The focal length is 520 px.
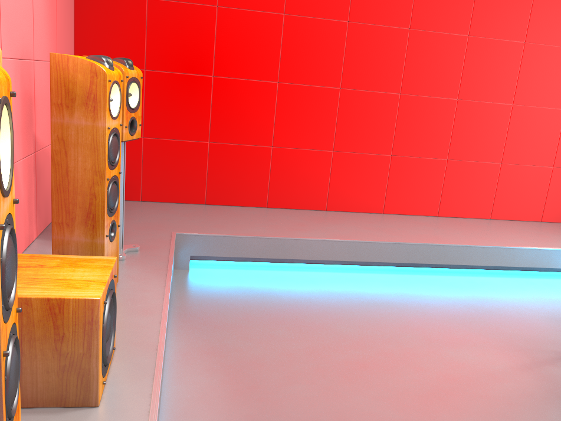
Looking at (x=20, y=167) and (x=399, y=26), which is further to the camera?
(x=399, y=26)

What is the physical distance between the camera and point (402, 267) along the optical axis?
3.91 m

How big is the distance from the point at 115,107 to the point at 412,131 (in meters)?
2.74

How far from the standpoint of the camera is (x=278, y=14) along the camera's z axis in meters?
3.91

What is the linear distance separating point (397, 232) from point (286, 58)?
157 cm

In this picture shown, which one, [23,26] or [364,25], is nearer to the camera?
[23,26]

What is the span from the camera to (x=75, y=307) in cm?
151

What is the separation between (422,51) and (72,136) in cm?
298

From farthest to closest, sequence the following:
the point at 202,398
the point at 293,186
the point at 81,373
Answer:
1. the point at 293,186
2. the point at 202,398
3. the point at 81,373

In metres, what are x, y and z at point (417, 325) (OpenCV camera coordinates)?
(0.78, 0.65, 2.97)

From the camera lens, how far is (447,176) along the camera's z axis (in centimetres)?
446

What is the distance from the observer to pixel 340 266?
12.5 ft

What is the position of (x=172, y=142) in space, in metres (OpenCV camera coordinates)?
(-0.83, -0.53, 4.02)

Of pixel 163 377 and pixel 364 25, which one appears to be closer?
pixel 163 377

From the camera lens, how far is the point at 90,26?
146 inches

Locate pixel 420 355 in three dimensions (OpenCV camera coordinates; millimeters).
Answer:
(703, 727, 2628)

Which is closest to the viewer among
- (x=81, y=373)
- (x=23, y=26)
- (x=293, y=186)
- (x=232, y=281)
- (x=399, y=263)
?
(x=81, y=373)

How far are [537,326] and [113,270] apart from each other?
252 centimetres

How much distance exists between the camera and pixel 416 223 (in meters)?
4.23

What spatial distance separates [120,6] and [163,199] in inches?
56.8

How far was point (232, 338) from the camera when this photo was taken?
2615 mm

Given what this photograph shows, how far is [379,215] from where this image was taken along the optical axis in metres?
4.37

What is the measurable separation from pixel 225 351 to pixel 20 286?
116 cm
